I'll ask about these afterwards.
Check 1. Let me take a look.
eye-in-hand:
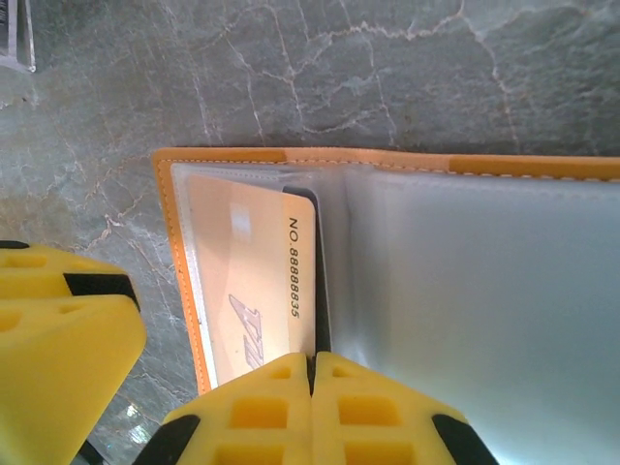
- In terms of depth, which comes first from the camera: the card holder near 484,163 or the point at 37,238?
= card holder near 484,163
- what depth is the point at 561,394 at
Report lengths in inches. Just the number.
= 2.8
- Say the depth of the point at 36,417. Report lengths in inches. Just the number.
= 2.8
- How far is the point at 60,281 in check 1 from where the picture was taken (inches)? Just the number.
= 4.0
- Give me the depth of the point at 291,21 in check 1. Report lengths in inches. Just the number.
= 3.4
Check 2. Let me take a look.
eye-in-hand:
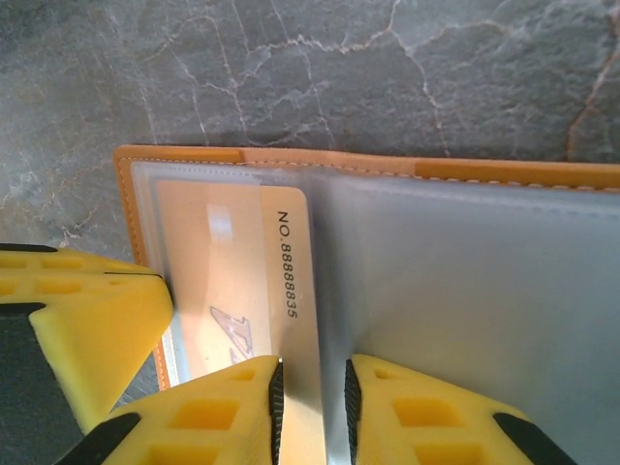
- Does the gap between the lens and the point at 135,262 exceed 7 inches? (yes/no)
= No.
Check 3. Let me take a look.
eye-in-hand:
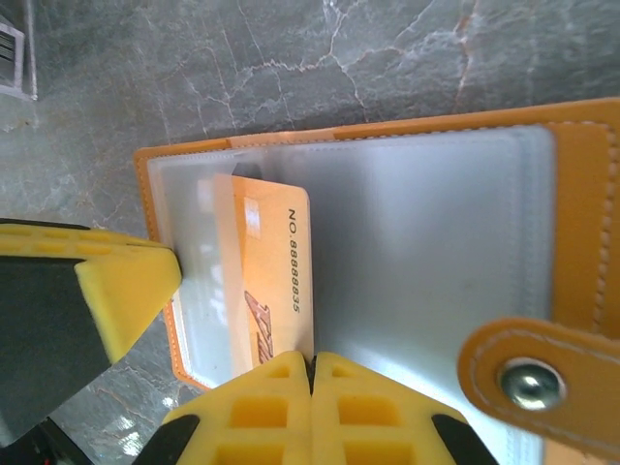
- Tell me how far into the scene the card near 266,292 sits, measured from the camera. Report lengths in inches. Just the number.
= 4.1
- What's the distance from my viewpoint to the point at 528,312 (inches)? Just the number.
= 3.0
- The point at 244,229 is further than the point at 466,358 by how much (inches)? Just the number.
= 1.6
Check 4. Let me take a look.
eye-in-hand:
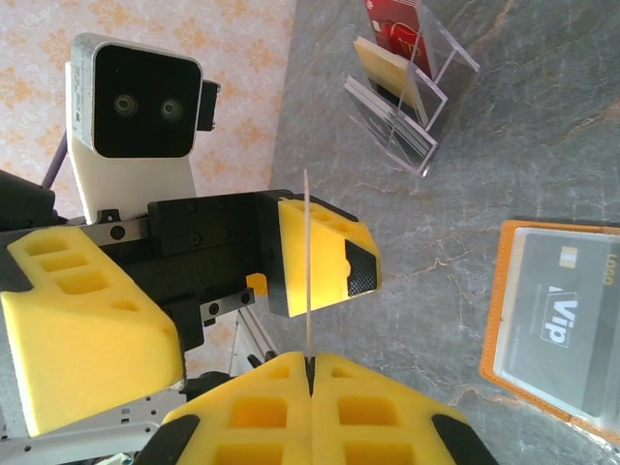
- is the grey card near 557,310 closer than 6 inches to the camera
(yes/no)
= No.
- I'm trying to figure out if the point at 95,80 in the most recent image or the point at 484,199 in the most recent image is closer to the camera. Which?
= point at 95,80 in the most recent image
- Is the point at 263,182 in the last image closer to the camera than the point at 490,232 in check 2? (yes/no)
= No.
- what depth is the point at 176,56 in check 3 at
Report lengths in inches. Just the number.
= 5.0
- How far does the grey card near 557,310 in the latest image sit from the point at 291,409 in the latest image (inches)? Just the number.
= 7.7
